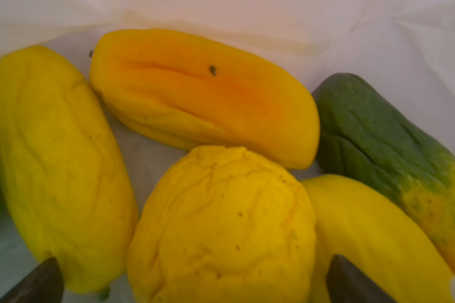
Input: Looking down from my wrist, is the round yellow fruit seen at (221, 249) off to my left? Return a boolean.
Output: False
